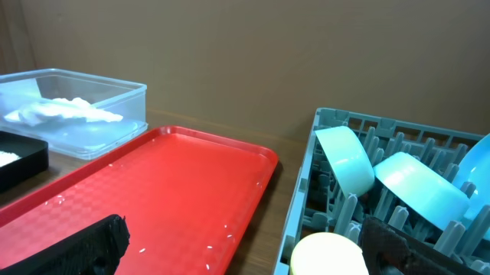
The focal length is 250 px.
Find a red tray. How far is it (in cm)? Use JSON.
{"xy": [181, 180], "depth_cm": 43.3}
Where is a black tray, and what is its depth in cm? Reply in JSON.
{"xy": [24, 167], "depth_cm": 38.8}
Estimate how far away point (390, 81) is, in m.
0.512
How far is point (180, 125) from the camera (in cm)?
65.5
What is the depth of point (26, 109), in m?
0.528
